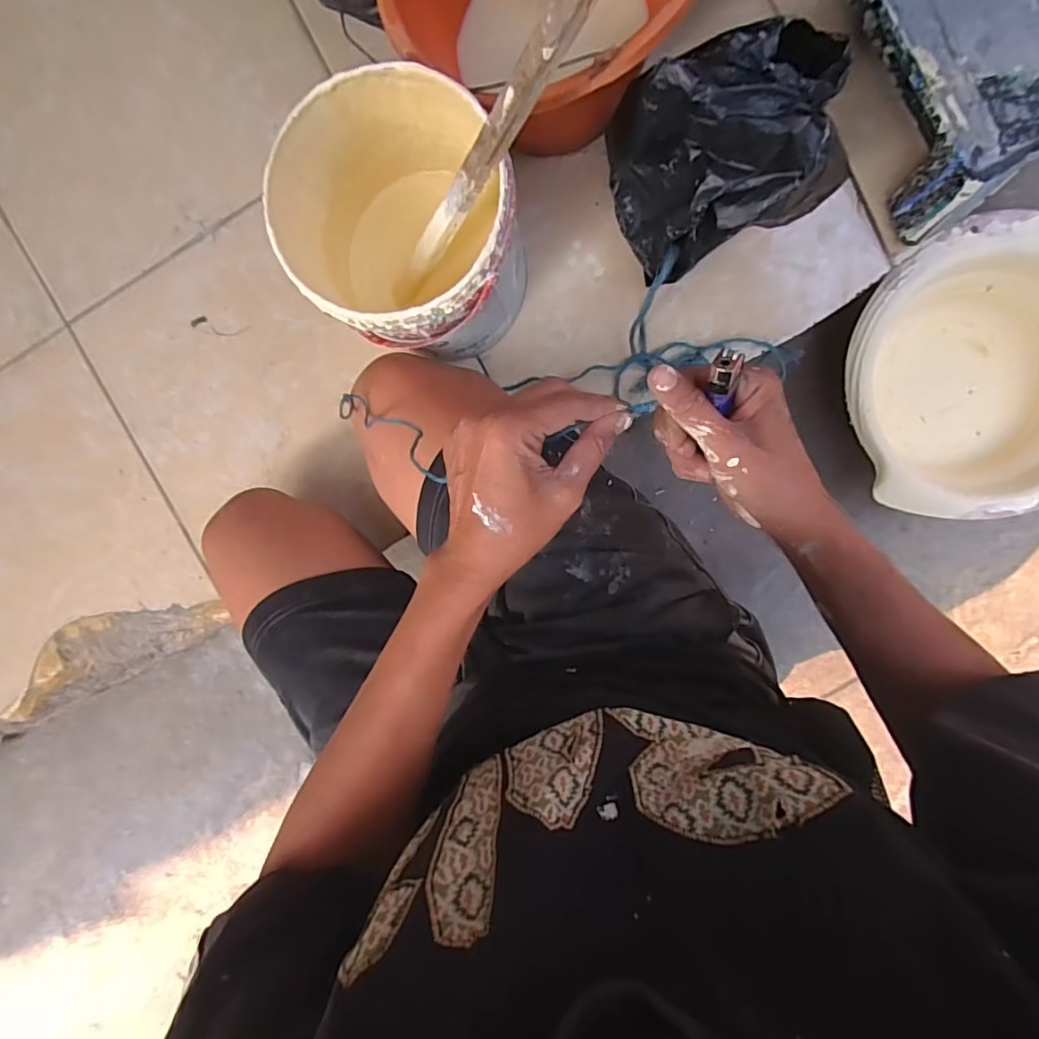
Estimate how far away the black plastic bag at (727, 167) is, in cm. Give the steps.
Endpoints: (609, 183), (850, 65)
True size ≈ 21.9 cm
Apparent size = √((850 − 609)² + (183 − 65)²) = 268 px
Focal length ≈ 540 px
Distance from the camera = focal length × true size ÷ apparent size = 540 × 21.9 ÷ 268 = 44.1 cm
